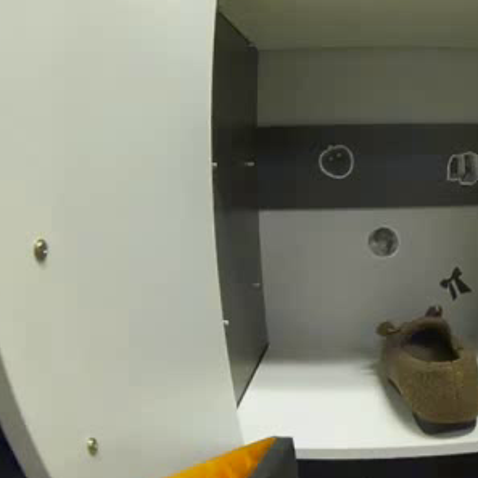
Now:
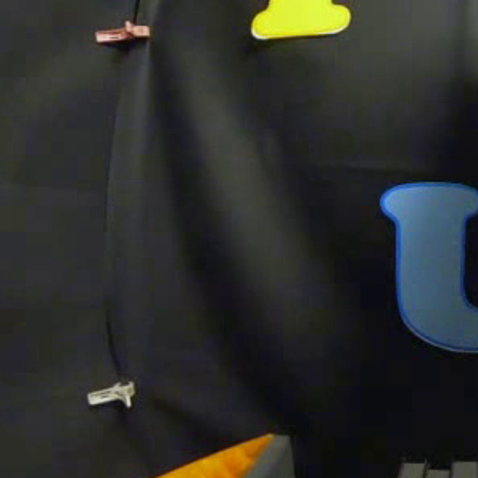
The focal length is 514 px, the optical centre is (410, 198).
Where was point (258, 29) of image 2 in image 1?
hidden
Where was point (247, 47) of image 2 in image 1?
hidden
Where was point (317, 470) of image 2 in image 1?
hidden
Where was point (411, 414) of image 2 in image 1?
hidden
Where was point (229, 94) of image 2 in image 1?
out of view
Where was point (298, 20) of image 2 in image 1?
hidden
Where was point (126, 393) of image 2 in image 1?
out of view
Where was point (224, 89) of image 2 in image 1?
out of view
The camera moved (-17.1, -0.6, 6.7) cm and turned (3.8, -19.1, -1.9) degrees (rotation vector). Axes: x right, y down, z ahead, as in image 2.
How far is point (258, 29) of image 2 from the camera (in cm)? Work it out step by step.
Same point in image 1: hidden, so can't triangulate
Depth ~ 84.8 cm
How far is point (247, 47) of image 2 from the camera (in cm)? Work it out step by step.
Same point in image 1: hidden, so can't triangulate
Depth ~ 84.9 cm
